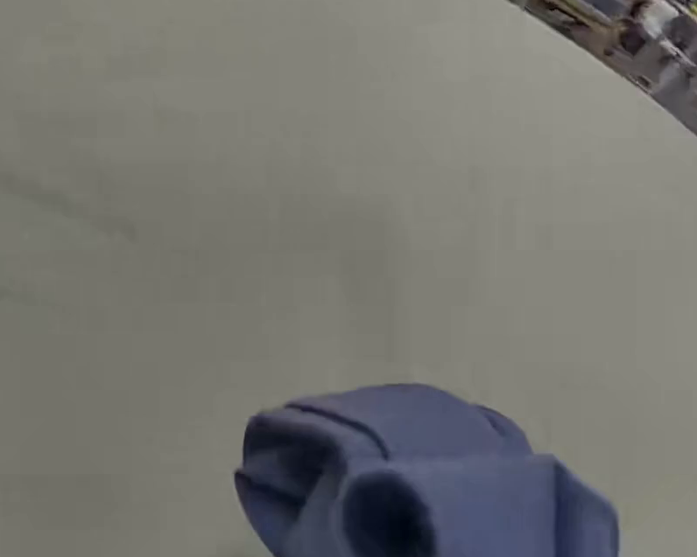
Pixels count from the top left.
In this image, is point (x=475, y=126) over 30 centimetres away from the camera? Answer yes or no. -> yes
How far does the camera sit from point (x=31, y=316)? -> 23.9 centimetres
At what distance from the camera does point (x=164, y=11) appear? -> 47.1 centimetres
